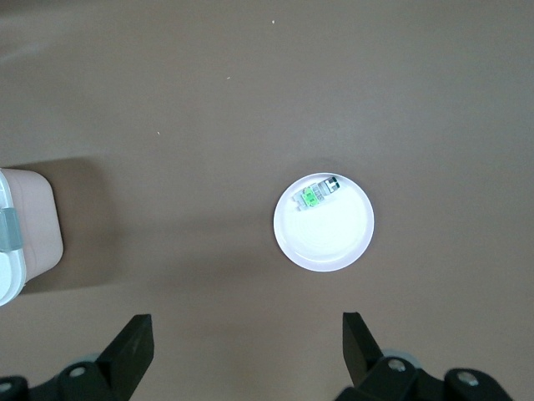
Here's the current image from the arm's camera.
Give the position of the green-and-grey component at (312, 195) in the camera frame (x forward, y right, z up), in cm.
(57.8, 7.8, 1.1)
